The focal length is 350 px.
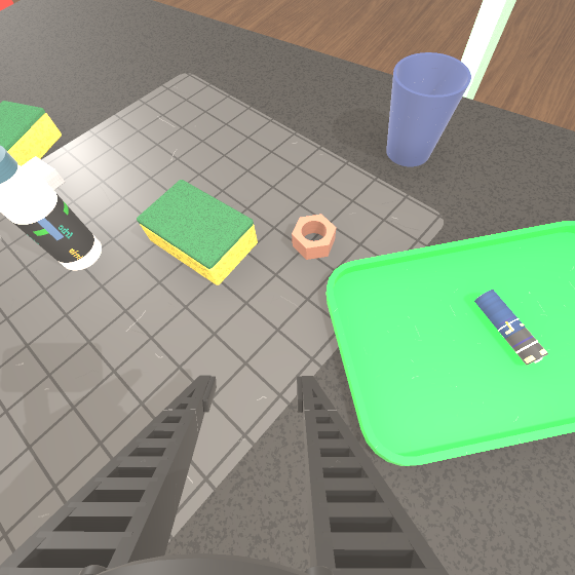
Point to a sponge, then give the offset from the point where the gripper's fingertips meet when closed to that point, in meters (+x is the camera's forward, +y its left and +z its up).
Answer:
[199, 230], offset (0.192, 0.071, 0.091)

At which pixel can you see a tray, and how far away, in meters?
[449,348], 0.300 meters

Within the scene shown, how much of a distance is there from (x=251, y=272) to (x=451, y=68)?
0.944ft

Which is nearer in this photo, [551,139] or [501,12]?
[551,139]

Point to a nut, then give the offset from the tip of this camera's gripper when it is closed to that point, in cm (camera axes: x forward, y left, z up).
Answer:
[317,228], offset (22.1, -4.3, 9.8)

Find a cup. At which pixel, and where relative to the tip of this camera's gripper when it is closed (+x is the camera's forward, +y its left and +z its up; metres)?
(421, 111), offset (0.198, -0.141, 0.207)

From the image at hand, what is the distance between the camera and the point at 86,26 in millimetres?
603

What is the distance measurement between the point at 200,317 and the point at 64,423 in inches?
5.47

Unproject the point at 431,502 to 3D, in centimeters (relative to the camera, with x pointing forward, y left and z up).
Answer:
(25.2, -10.4, -15.4)

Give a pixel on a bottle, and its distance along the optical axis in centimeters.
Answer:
(44, 216), 29.8 centimeters

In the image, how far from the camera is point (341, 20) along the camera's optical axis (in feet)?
7.391

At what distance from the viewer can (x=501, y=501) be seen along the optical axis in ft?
0.820

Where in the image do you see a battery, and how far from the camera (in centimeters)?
[510, 328], 28.9 centimeters

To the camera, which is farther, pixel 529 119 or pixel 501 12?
pixel 501 12

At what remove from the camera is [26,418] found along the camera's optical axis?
29.4 cm

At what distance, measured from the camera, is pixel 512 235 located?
338 mm

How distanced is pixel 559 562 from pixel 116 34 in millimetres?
840

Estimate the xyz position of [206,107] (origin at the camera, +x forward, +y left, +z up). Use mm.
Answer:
(479, 110, 246)

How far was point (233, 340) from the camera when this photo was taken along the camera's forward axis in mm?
317

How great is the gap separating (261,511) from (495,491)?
6.68 inches

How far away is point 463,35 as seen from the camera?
2096 millimetres

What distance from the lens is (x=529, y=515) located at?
245 millimetres
